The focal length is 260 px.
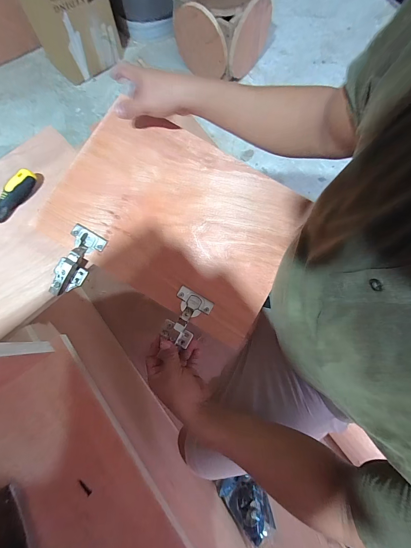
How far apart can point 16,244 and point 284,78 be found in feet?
4.60

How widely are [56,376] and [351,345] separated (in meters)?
0.42

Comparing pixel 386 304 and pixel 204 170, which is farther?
pixel 204 170

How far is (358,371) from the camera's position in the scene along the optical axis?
249mm

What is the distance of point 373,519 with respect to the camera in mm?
259

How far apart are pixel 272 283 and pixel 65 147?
47.0cm

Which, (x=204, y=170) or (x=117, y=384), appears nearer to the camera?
(x=204, y=170)

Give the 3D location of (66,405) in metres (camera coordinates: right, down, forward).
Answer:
(-0.215, 0.204, 0.406)

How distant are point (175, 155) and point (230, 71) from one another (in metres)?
1.02

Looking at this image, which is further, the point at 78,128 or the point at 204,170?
the point at 78,128

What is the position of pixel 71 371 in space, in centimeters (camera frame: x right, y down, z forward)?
(-21.4, 15.7, 42.0)

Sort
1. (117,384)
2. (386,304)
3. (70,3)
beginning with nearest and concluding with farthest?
(386,304) → (117,384) → (70,3)

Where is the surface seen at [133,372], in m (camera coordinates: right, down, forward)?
(-0.209, 0.286, 0.756)

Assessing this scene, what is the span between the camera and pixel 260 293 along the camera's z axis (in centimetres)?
43.6

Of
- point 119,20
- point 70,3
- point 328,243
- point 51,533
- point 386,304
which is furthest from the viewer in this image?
point 119,20

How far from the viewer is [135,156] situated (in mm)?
463

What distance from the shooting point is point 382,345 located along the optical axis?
0.23 m

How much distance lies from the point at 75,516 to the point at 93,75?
5.247ft

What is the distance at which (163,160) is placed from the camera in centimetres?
46.3

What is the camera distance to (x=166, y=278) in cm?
43.3

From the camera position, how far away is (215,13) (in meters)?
0.96

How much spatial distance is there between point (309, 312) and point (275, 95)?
33.0 cm

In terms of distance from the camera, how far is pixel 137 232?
0.45m
